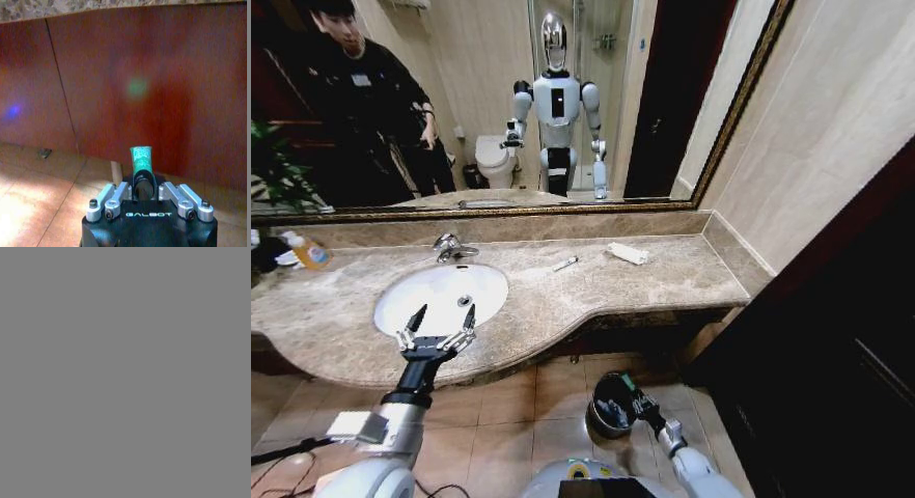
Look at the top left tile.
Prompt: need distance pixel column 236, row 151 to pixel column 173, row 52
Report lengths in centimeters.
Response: ~26.4 centimeters.

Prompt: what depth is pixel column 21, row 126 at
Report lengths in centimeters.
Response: ~71.7 centimeters.

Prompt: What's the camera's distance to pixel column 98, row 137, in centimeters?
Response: ~58.4 centimeters.

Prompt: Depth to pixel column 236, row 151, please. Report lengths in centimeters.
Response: ~42.9 centimeters.

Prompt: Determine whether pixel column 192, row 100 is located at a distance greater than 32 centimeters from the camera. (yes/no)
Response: Yes.

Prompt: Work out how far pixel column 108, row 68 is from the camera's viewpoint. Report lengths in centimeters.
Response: ~46.3 centimeters.

